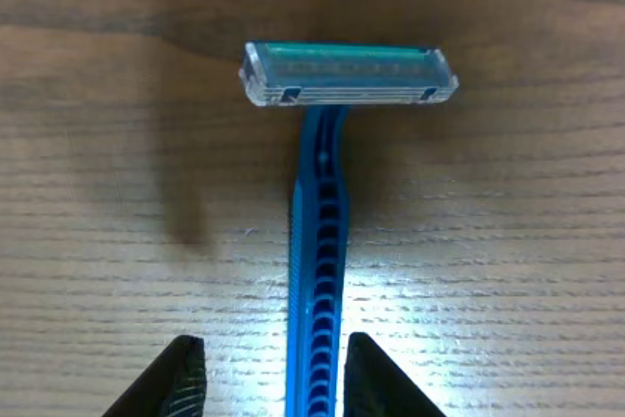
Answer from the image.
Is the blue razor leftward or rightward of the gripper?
right
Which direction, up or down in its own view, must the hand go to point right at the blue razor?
up
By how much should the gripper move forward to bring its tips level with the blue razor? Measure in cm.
1.4cm
